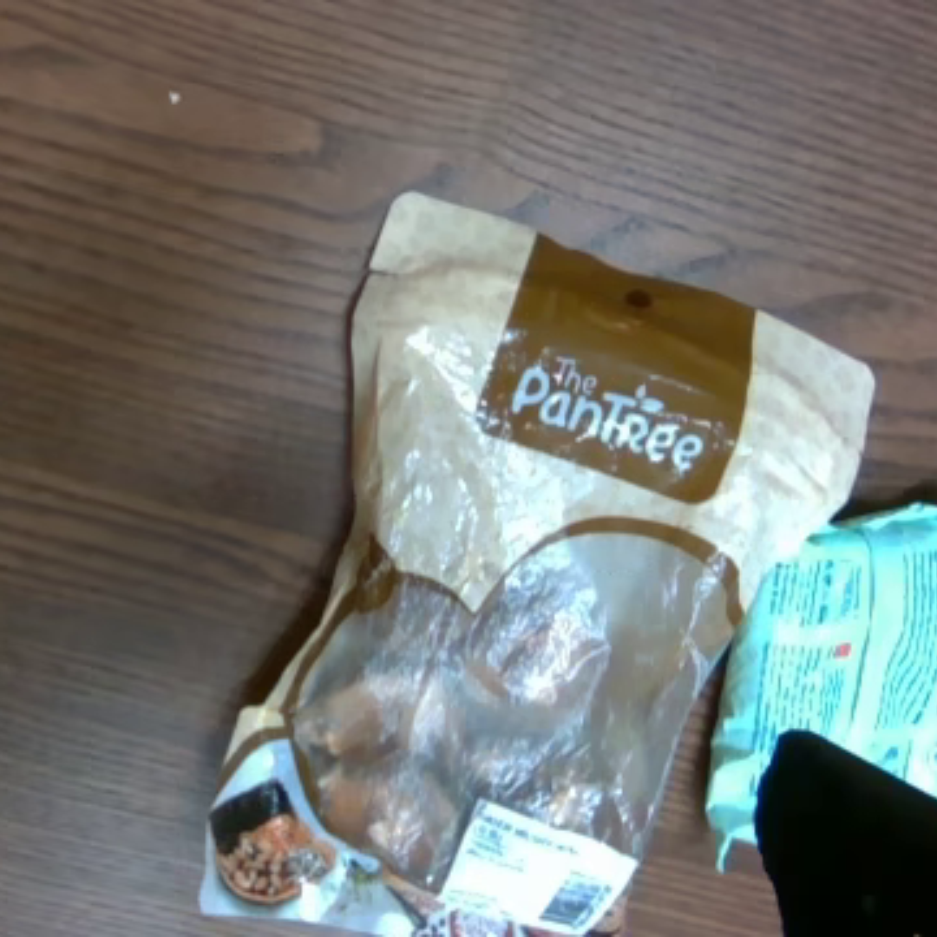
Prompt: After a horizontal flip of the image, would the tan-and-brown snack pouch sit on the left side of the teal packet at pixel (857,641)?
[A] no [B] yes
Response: [A] no

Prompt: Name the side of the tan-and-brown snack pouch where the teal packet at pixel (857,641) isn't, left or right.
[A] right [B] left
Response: [B] left

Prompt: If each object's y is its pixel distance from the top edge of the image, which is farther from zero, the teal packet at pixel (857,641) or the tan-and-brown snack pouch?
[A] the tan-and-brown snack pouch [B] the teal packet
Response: [B] the teal packet

